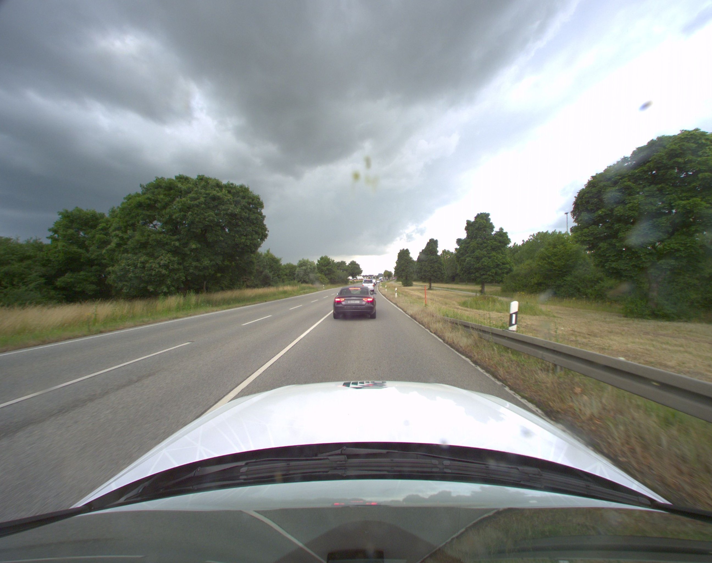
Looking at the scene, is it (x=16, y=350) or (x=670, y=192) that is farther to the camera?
(x=670, y=192)

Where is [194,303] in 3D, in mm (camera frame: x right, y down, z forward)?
(-11202, 1555, 17965)

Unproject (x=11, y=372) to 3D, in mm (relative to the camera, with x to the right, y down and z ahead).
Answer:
(-6323, 1645, 4827)

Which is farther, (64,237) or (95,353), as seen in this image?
(64,237)

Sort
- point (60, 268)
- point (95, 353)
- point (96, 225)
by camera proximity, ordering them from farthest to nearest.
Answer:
point (96, 225) → point (60, 268) → point (95, 353)

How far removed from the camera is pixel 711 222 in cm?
1205

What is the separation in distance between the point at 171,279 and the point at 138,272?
178 cm

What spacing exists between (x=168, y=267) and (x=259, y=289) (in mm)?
18602

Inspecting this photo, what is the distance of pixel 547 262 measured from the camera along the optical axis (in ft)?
111

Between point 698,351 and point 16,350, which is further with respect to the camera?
point 698,351

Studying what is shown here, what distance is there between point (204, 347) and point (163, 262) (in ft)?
47.9

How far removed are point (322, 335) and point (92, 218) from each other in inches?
1188

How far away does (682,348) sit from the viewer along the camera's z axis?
30.7 feet

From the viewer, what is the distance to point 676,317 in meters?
14.1

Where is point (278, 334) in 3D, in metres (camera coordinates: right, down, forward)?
(-2.50, 1.63, 8.05)

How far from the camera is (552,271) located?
34.8 metres

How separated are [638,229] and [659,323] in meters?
4.93

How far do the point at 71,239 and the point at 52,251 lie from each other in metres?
1.66

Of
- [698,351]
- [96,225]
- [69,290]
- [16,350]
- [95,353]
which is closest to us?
[95,353]

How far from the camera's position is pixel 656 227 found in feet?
44.5

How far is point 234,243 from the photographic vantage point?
20.5 meters

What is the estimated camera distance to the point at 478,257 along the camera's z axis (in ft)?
103

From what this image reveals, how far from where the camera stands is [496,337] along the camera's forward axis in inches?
215
